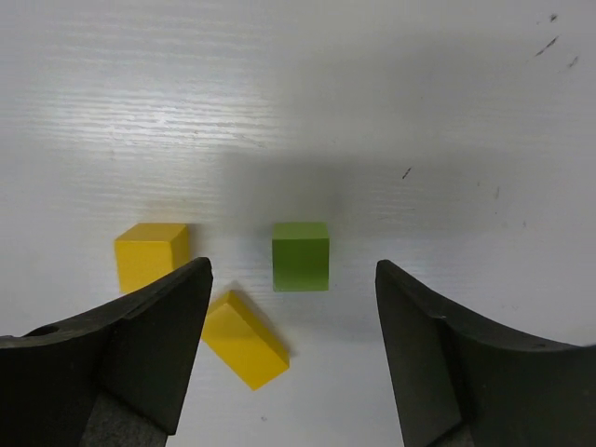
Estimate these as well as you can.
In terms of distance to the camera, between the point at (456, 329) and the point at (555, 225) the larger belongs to the point at (555, 225).
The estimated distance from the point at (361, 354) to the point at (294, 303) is 1.9 in.
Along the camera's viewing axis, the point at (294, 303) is 7.5 in out.
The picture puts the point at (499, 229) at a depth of 7.2 in.
